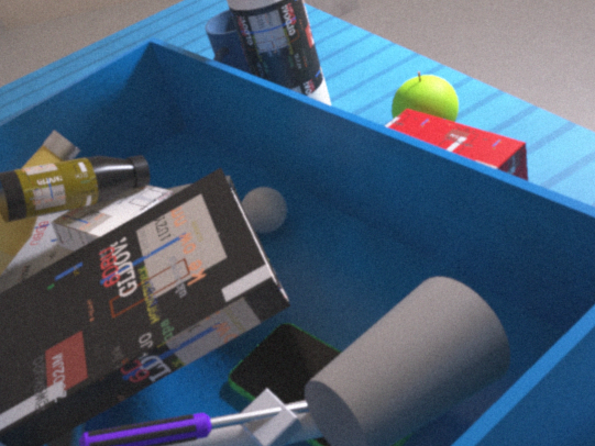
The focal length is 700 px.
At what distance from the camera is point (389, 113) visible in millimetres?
768

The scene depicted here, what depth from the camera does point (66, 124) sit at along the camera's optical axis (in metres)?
0.761

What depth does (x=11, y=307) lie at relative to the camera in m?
0.549

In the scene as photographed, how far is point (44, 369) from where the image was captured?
482mm

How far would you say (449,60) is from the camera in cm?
270.0

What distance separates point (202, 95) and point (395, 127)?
24.5 cm

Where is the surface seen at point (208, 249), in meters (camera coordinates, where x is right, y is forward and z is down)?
(-0.064, 0.503, 0.019)

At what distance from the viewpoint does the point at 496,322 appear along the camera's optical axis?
15.75 inches

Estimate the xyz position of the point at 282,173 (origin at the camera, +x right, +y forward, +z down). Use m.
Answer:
(-0.016, 0.712, -0.051)

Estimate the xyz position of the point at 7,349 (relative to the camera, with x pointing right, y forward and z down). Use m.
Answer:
(-0.216, 0.514, 0.094)

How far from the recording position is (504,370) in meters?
0.410

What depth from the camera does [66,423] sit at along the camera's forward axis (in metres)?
0.468

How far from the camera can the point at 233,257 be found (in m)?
0.486
